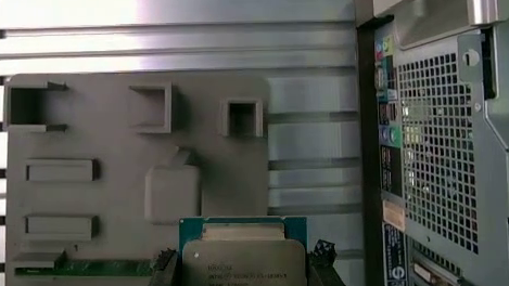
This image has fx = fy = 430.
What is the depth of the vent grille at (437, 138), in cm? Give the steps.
Physical size ≈ 11.1 cm
Edge pixels: (433, 57), (443, 236)
Size in the image = √((443 - 433)² + (236 - 57)²) = 179 px
Depth = focal length · physical size / size in the image = 430 · 11.1 / 179 = 26.7 cm
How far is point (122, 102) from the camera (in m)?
0.362
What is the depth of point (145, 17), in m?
0.371
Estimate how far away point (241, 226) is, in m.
0.156
